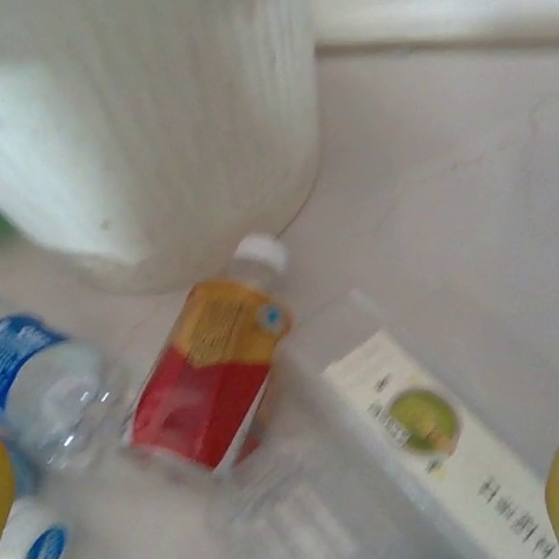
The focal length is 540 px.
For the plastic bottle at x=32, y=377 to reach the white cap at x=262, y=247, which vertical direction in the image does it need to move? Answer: Up
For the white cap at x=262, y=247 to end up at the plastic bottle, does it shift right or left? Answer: Left
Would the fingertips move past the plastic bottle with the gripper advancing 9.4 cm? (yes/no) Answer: No
